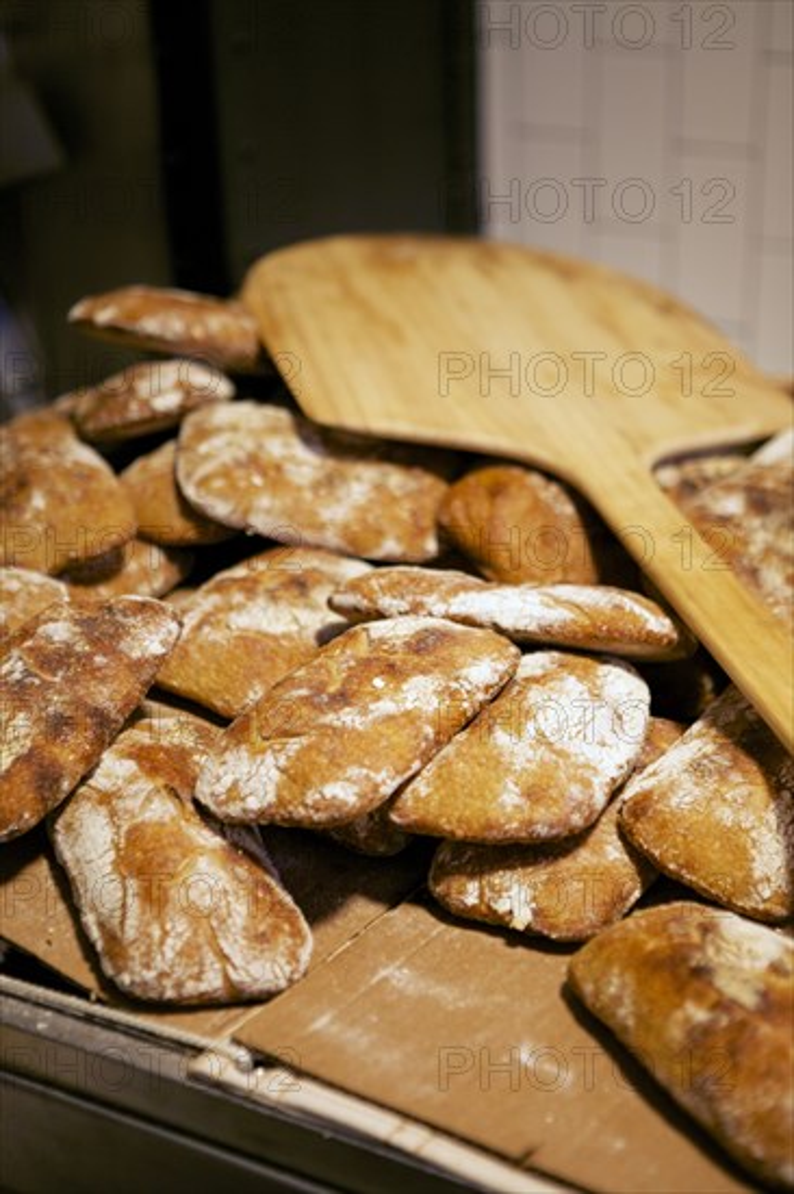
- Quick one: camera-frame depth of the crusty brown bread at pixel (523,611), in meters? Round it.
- 1.2 metres
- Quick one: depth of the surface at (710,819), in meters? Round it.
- 1.2 metres
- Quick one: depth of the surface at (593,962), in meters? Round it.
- 1.1 metres
